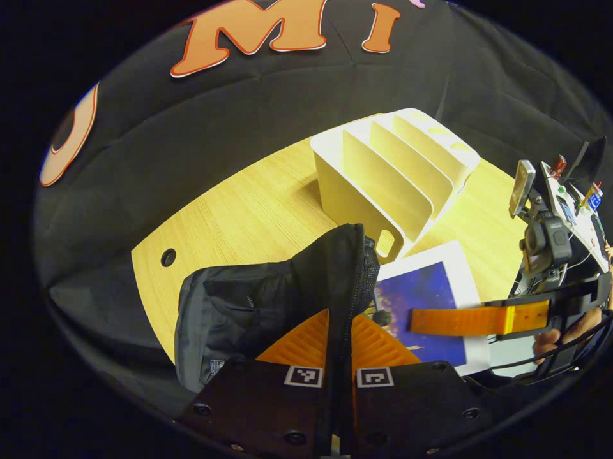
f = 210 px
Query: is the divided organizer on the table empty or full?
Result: the organizer's compartments look empty.
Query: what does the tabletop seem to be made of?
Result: light wood or wood laminate
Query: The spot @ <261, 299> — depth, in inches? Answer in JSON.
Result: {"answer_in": 12.2}
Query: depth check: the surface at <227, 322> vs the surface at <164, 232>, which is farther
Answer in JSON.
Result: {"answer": "surface at <164, 232>"}
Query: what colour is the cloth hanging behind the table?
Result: black
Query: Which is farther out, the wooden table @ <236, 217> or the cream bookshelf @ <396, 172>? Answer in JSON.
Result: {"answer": "wooden table"}
